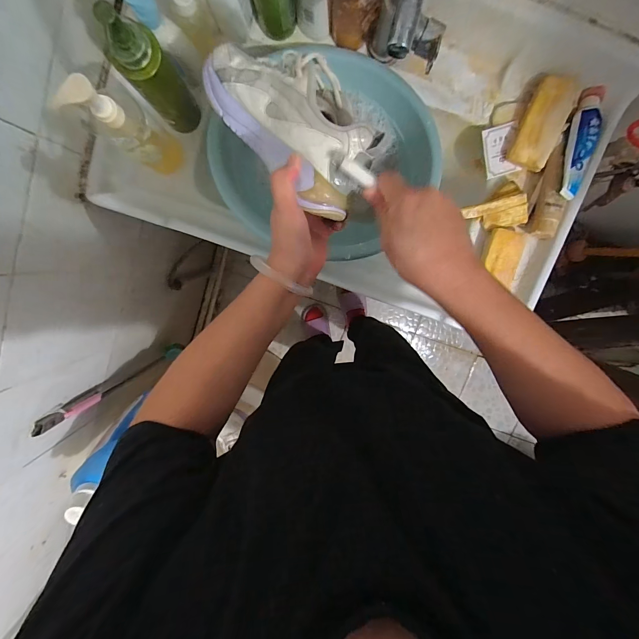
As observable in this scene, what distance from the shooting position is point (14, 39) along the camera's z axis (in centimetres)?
37.8

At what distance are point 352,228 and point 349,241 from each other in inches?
0.75

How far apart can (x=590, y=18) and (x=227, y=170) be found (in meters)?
0.556

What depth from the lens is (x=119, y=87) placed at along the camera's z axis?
1.684ft

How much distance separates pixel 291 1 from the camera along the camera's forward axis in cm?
47.5

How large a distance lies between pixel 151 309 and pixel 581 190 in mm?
1022

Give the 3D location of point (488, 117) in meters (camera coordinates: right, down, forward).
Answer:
(0.293, -0.349, 0.554)

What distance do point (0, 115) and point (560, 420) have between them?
71.8 cm

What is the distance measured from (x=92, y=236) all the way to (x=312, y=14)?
1.748 feet

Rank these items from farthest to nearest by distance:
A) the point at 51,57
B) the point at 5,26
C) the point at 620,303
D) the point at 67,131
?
the point at 620,303, the point at 67,131, the point at 51,57, the point at 5,26

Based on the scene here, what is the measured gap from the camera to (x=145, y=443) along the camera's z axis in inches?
11.79

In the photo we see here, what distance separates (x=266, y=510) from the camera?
0.611 meters

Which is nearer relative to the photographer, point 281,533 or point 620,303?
point 281,533

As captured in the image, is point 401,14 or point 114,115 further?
point 114,115

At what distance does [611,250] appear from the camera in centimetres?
113.6

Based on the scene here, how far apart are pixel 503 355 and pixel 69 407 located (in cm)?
83.8

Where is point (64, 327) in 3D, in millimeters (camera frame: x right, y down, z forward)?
(-493, 15, 620)

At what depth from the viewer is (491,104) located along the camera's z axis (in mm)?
550

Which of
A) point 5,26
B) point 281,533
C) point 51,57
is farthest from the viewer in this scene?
point 281,533

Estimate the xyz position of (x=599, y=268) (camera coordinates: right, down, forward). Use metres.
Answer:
(1.052, -0.193, 1.206)

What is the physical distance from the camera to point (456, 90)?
21.75 inches

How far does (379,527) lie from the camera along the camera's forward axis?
21.83 inches

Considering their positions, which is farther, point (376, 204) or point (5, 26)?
point (5, 26)
